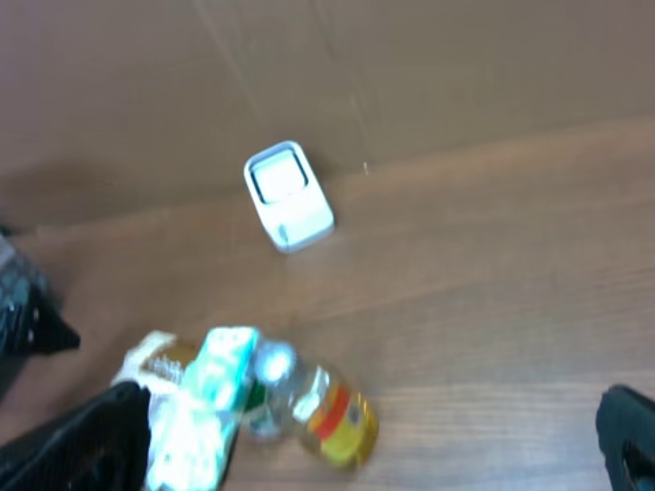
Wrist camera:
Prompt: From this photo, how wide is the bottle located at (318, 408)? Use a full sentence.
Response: For the bottle located at (318, 408), the width is 51mm.

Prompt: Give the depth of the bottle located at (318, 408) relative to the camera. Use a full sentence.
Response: In this image, the depth of the bottle located at (318, 408) is roughly 323mm.

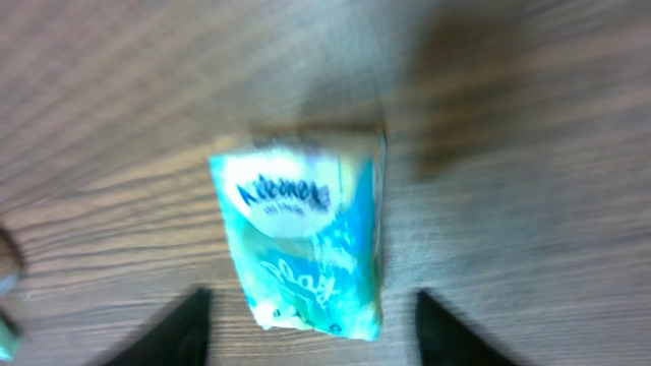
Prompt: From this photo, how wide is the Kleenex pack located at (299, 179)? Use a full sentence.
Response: For the Kleenex pack located at (299, 179), the width is 50mm.

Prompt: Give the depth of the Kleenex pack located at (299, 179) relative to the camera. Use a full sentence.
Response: In this image, the depth of the Kleenex pack located at (299, 179) is roughly 92mm.

